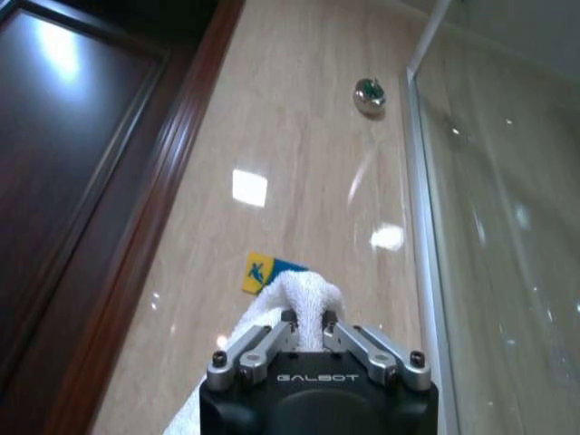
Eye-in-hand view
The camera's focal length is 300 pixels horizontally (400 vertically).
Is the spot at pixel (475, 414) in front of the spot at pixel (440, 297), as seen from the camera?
yes
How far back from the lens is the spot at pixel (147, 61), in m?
0.863 m or so.
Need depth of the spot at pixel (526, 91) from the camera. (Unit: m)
About 0.501 m from the camera.
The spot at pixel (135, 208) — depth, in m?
Maybe 0.531 m.
